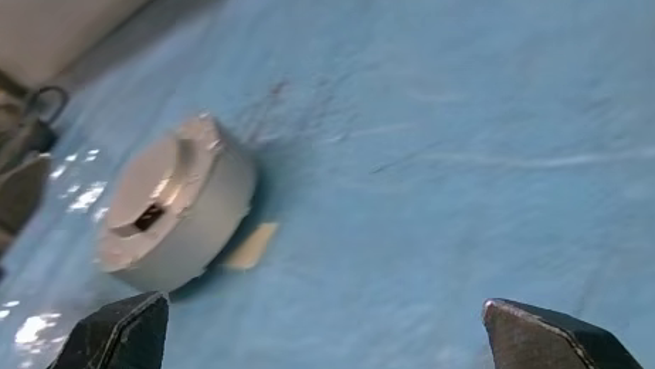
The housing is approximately 8.9 cm in width.
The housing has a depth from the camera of 26.0 cm.
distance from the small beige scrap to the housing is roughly 4.1 cm
